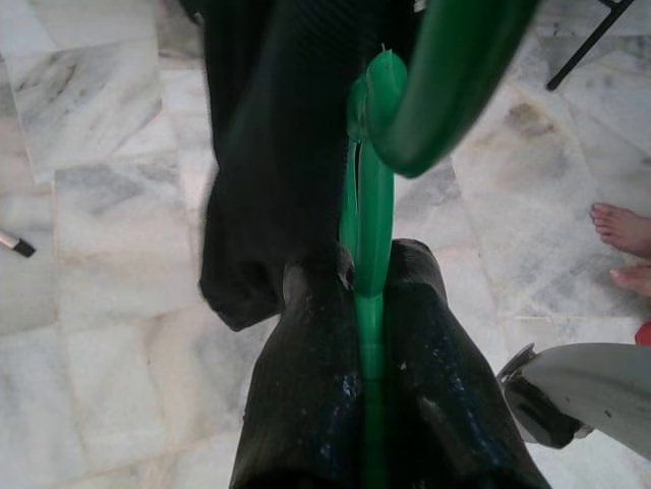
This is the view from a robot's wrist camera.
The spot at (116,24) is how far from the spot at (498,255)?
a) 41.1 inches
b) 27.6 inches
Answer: a
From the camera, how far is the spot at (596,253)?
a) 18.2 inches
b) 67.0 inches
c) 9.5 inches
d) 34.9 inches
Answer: d
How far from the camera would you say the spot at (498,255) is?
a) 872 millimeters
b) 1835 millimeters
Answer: a
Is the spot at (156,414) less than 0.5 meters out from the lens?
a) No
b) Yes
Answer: a
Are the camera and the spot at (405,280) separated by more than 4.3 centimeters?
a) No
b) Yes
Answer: b
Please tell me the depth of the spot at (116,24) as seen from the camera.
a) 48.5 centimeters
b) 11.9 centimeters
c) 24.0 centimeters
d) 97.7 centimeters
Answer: d
